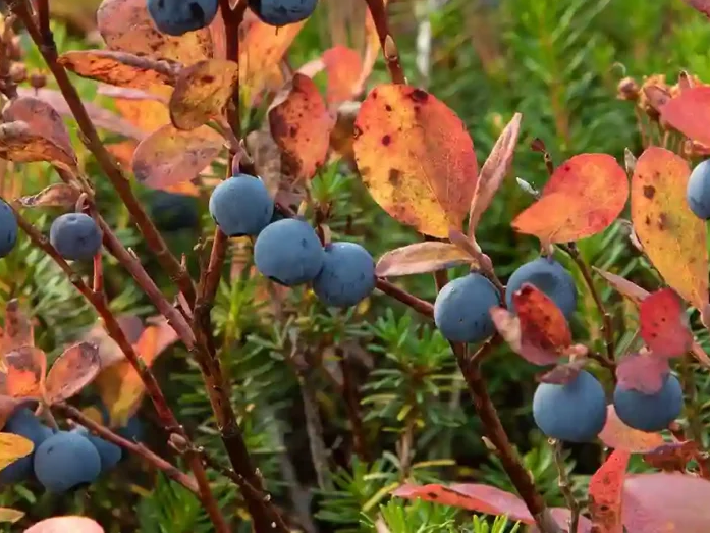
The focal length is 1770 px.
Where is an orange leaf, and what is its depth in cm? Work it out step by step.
Location: (670, 225)
Opposite edges: (647, 150), (699, 309)
Apparent size = sqrt((699 - 647)^2 + (309 - 150)^2) = 167 px
True size ≈ 1.8 cm
Distance = focal length * true size / apparent size = 1770 * 1.8 / 167 = 19.1 cm
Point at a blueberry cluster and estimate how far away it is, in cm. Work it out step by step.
Location: (292, 244)
Opposite edges: (213, 192), (368, 294)
Apparent size = sqrt((368 - 213)^2 + (294 - 192)^2) = 186 px
True size ≈ 2.2 cm
Distance = focal length * true size / apparent size = 1770 * 2.2 / 186 = 20.9 cm
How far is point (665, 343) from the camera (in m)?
0.18
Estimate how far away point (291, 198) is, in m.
0.22
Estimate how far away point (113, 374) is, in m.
0.27
